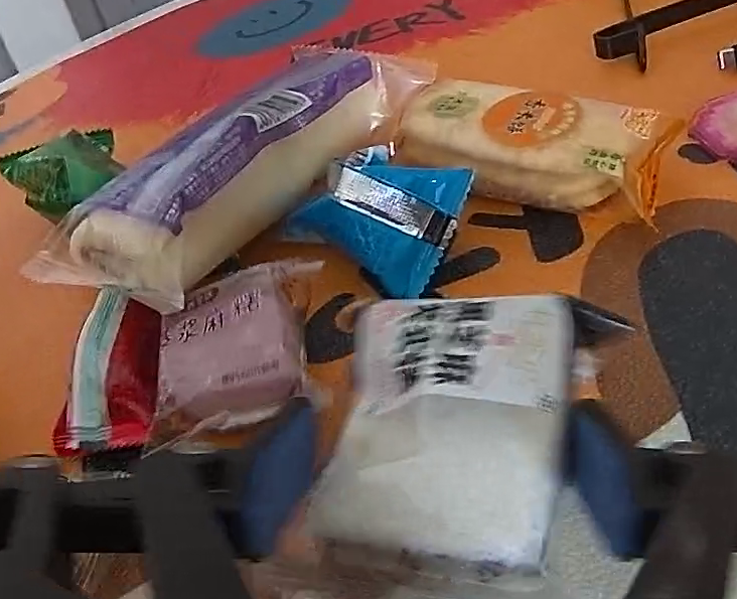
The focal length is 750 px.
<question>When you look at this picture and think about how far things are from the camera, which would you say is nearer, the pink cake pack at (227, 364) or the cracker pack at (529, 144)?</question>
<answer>It's the pink cake pack.</answer>
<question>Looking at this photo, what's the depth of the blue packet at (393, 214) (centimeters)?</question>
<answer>Looks like 21.0 centimeters.</answer>
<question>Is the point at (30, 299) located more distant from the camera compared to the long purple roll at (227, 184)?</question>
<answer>Yes</answer>
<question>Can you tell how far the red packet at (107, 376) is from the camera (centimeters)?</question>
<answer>Around 20.0 centimeters.</answer>
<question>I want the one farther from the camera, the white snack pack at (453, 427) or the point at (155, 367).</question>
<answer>The more distant is the point at (155, 367).</answer>
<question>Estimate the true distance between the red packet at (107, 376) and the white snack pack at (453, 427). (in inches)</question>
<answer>About 4.4 inches apart.</answer>
